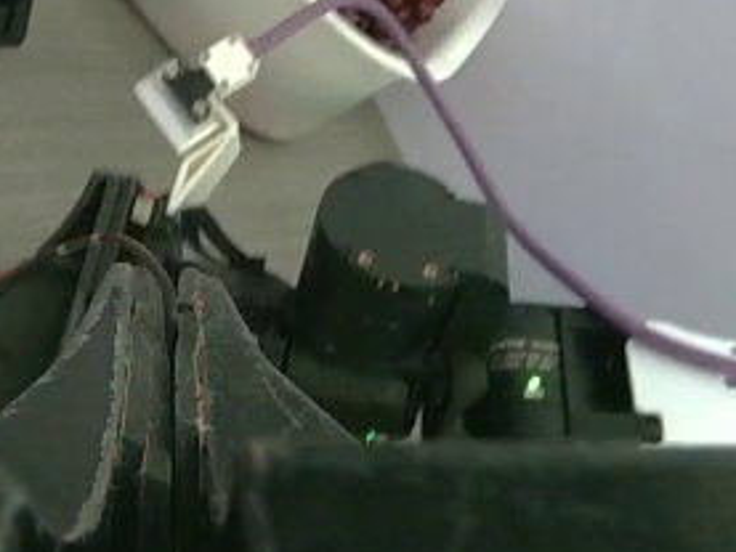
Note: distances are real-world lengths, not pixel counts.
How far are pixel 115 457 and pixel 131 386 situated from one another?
1.7 cm

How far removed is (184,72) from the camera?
421mm

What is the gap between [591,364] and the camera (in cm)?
42.1

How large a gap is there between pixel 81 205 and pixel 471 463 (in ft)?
1.21

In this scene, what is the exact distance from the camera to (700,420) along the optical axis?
1.330 ft

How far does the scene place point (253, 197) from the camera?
31.06 inches

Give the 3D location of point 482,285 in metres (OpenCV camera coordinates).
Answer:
(0.037, 0.002, 0.364)

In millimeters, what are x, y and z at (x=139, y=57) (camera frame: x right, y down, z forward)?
(-172, -165, 763)

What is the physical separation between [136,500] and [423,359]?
1.054 ft

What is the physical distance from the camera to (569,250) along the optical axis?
95.2 centimetres

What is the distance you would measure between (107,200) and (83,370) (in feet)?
0.97

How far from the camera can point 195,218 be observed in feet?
1.37

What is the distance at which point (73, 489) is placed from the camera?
73mm

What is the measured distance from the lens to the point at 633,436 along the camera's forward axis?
40.1 centimetres

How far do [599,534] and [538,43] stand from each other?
0.96 metres

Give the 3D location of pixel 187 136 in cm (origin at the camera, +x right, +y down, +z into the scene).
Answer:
(-7.4, -5.7, 42.0)

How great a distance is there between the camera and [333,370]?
15.64 inches
